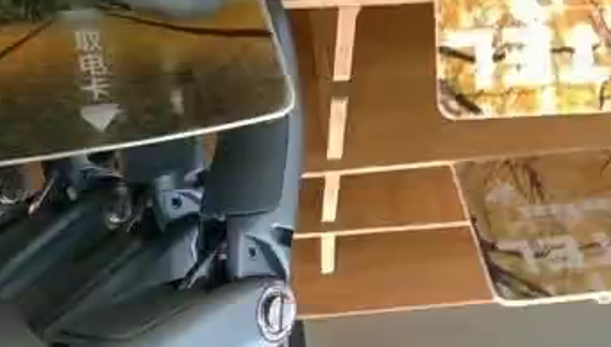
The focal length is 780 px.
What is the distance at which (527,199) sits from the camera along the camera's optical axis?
181 mm

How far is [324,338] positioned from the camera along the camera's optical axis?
1.323 ft

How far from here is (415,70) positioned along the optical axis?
7.59 inches

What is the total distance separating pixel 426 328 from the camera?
410 mm

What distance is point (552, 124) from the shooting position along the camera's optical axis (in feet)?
0.616

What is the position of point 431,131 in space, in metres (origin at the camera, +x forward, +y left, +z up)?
(0.187, -0.029, 0.010)

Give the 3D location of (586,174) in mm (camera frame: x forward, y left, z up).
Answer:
(185, -64, 0)

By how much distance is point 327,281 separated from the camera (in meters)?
0.230

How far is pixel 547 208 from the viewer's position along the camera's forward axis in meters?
0.179

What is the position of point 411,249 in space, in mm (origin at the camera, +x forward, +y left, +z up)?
(231, -30, -22)

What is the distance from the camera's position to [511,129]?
0.614ft

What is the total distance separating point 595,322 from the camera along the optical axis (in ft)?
1.369
